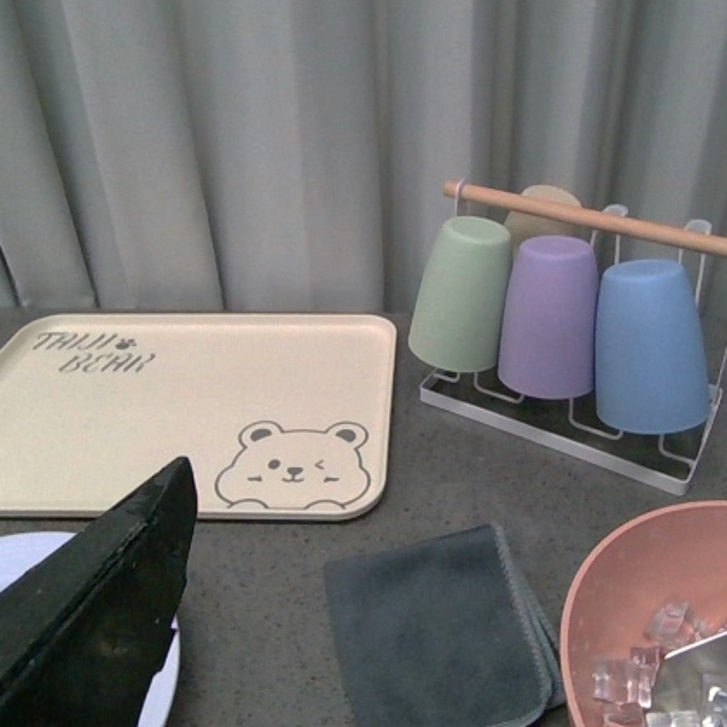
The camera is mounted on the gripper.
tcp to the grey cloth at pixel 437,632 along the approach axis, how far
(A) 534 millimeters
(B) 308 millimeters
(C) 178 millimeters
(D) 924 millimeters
C
